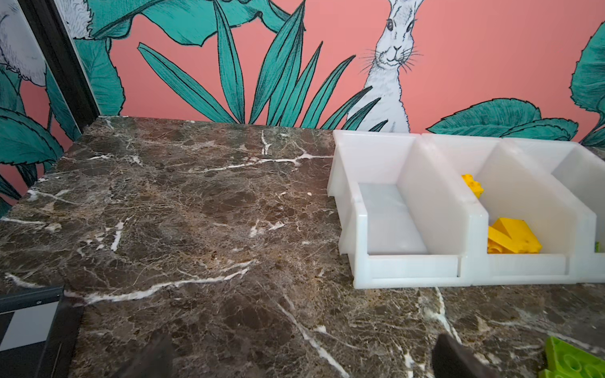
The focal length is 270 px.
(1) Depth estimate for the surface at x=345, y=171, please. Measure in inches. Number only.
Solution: 11.5
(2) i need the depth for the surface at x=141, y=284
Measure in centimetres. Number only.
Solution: 26.0
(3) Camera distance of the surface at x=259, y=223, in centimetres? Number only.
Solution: 32.8
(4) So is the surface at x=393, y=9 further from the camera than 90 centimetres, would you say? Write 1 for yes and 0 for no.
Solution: 0
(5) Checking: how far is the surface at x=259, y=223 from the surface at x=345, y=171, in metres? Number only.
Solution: 0.120
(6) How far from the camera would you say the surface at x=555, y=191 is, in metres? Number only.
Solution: 0.302
